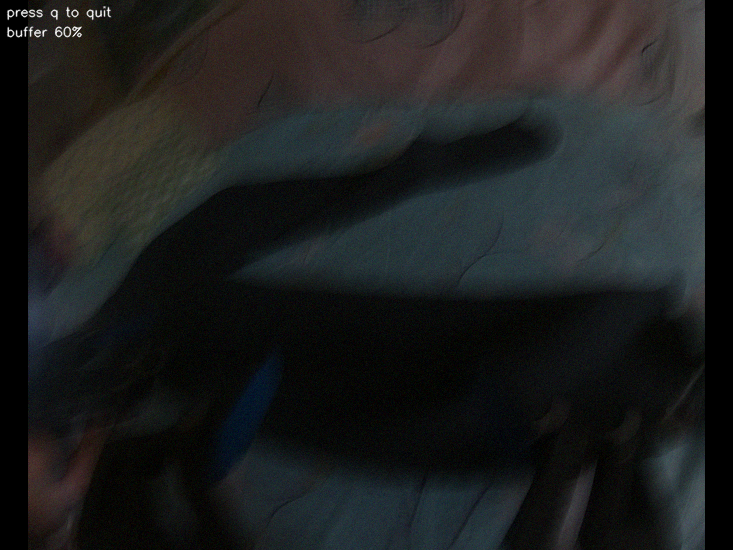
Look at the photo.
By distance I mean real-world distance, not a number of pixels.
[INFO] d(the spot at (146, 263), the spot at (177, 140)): 448 millimetres
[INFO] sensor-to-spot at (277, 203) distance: 364 millimetres
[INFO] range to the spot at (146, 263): 364 millimetres
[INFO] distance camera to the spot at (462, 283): 186 millimetres
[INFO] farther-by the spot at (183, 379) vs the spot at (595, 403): 113 millimetres
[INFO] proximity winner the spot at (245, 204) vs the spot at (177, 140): the spot at (245, 204)
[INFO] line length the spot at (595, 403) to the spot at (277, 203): 386 millimetres
